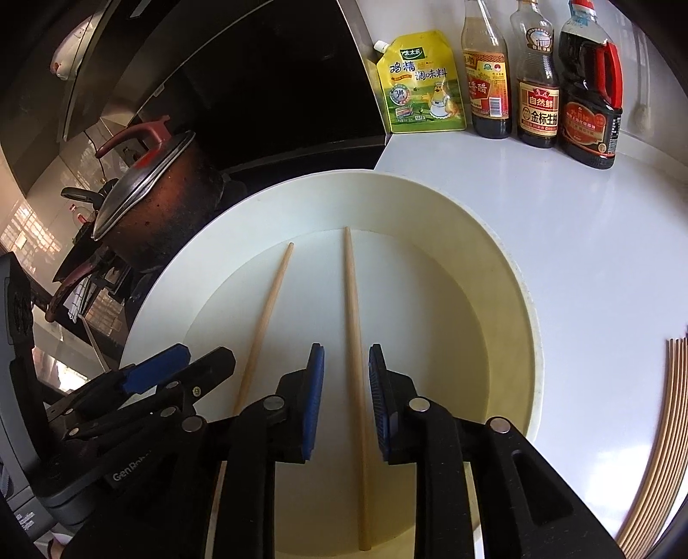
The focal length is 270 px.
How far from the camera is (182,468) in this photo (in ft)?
0.16

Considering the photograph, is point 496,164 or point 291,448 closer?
point 291,448

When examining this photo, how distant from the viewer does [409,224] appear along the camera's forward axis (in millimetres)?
184

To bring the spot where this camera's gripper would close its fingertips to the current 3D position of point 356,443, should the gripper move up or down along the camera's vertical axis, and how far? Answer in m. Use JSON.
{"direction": "down", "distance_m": 0.050}

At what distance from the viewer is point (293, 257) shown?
0.771ft

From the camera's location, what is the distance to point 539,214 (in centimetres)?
20.5

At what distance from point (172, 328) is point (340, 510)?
0.708ft

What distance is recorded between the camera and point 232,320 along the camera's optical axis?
219 millimetres

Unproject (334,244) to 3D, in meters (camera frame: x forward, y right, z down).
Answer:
(0.225, -0.009, -0.042)

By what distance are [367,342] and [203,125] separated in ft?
1.87

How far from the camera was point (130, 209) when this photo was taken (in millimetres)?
195

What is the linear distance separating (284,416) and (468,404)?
0.10m

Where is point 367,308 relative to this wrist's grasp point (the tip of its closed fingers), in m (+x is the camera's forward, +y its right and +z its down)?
(0.054, 0.014, -0.026)

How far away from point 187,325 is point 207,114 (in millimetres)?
450

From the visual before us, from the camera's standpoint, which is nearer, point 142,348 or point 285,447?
point 285,447

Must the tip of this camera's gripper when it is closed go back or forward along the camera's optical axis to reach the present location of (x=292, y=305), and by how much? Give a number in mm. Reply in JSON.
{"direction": "forward", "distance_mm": 76}

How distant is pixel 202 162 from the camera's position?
10.13 inches

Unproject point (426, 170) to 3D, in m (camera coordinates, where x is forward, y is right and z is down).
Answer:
(0.294, 0.101, -0.154)

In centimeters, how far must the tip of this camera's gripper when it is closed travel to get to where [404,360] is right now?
4.3

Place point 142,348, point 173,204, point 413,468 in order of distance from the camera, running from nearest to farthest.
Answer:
1. point 413,468
2. point 142,348
3. point 173,204

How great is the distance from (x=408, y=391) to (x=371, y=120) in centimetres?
39.5

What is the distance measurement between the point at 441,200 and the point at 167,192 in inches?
10.30

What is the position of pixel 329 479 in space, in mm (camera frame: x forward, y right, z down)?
(126, -9, 108)

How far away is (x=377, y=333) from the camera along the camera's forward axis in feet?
0.56

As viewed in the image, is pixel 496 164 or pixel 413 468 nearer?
pixel 413 468

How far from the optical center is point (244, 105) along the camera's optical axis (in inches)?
14.50

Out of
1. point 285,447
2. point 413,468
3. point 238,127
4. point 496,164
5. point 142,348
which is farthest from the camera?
point 238,127
